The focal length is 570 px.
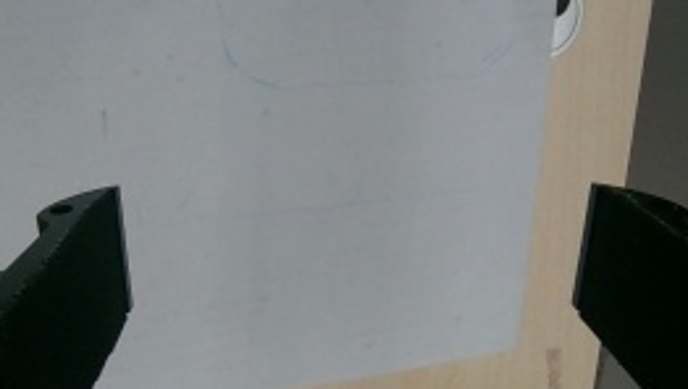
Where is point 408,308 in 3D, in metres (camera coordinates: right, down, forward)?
(0.042, 0.076, 0.386)

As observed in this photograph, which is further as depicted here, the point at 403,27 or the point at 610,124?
the point at 610,124

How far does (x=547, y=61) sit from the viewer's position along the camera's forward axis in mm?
366

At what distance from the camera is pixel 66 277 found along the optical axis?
0.078 meters

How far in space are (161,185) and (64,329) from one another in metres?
0.237

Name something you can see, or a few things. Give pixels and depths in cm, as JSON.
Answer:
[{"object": "white sheet", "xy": [132, 103], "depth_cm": 28.7}]

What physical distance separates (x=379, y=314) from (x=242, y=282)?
0.096 meters

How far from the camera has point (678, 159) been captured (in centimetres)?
131.2

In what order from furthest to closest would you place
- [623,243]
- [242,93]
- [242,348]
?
[242,348], [242,93], [623,243]

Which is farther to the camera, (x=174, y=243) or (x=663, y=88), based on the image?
(x=663, y=88)

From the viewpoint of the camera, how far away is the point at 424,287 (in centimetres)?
38.5

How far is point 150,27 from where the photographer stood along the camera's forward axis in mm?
279

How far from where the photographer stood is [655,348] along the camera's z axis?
93mm

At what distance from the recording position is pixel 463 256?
0.388 m

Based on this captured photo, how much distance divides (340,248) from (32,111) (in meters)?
0.190

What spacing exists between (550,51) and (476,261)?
0.142m

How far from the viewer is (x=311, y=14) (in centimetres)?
30.5

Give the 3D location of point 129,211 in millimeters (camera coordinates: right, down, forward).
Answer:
(-118, 9, 303)
